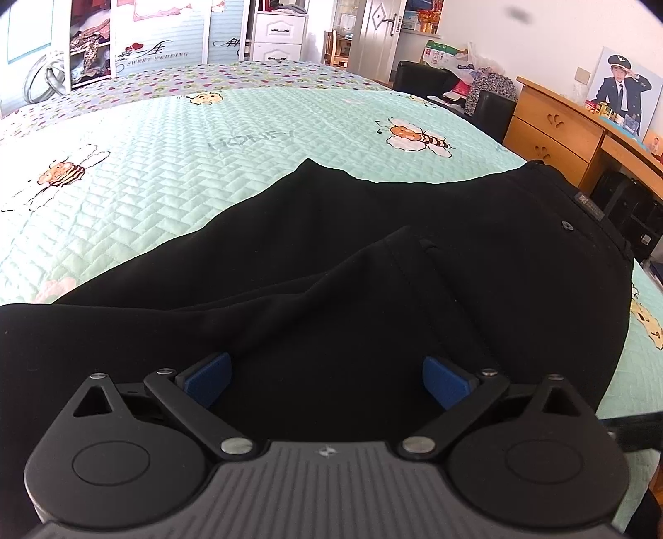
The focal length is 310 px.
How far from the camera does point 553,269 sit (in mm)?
218

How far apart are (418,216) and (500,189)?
132 millimetres

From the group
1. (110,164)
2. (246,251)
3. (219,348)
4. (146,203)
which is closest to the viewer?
(219,348)

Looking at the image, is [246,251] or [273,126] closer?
[246,251]

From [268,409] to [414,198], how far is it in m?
0.222

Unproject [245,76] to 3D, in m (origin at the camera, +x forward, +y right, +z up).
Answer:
(0.801, -0.257, 0.651)

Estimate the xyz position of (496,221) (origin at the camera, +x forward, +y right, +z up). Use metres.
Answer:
(0.256, 0.161, 0.056)

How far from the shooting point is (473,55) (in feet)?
4.679

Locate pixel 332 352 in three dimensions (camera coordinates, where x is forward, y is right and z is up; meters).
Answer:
(0.145, 0.003, -0.034)

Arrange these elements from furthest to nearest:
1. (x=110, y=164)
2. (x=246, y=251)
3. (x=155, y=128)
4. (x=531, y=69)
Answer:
(x=531, y=69), (x=155, y=128), (x=110, y=164), (x=246, y=251)

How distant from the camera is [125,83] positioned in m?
0.773

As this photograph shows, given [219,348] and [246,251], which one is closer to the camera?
[219,348]

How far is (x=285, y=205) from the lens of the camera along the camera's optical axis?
21.7 cm

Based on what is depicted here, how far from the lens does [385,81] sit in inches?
82.30

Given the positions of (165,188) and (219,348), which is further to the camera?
(165,188)

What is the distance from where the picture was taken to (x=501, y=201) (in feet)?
0.916

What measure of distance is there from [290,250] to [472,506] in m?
0.173

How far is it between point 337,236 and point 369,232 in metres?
0.025

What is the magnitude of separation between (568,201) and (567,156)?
889mm

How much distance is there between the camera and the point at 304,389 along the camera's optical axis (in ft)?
0.435

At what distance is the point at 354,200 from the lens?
238 millimetres

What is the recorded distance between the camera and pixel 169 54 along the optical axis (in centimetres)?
151.3

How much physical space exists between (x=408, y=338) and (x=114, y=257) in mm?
204
